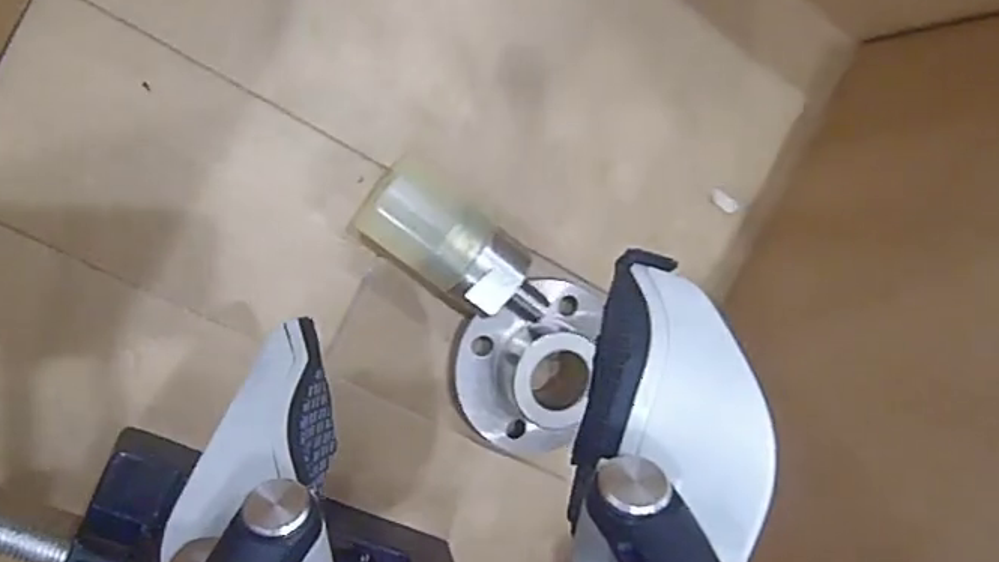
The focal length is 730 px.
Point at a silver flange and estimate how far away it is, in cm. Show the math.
Position in the image: (520, 365)
Opposite edges: (506, 450), (537, 276)
Size in pixels = √((537 - 506)² + (450 - 276)²) = 177 px
Physical size ≈ 5.7 cm
Distance from the camera = focal length × physical size / size in pixels = 730 × 5.7 / 177 = 23.5 cm
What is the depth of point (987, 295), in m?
0.159
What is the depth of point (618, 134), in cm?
22.6
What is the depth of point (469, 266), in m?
0.223
